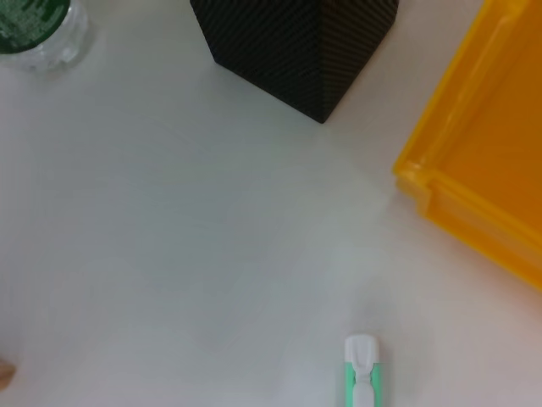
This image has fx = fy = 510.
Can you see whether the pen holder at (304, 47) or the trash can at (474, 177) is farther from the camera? trash can
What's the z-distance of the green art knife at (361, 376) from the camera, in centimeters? 22.2
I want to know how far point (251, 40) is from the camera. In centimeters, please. 22.5
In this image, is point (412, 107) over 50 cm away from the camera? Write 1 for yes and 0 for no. 0
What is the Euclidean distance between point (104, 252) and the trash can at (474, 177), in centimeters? 18.5
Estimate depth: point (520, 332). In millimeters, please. 229
